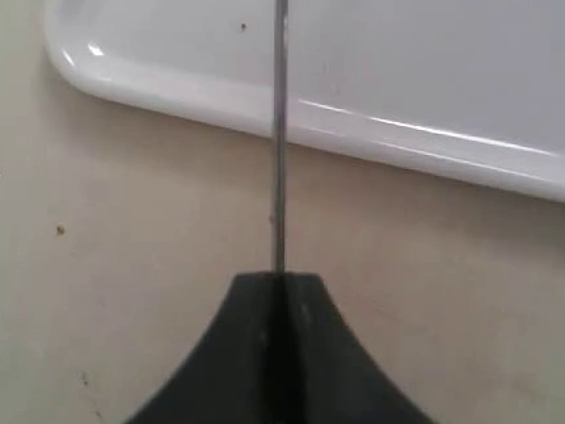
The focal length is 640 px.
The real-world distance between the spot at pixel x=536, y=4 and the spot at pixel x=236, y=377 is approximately twenty centimetres.
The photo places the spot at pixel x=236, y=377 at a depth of eight centimetres.
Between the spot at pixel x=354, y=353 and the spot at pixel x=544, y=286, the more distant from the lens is the spot at pixel x=544, y=286.
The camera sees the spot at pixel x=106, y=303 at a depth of twenty-four centimetres.
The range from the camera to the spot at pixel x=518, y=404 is twenty-two centimetres.
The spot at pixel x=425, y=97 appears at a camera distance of twenty-three centimetres.
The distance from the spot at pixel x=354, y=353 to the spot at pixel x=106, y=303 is seventeen centimetres.
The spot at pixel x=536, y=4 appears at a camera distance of twenty-three centimetres.
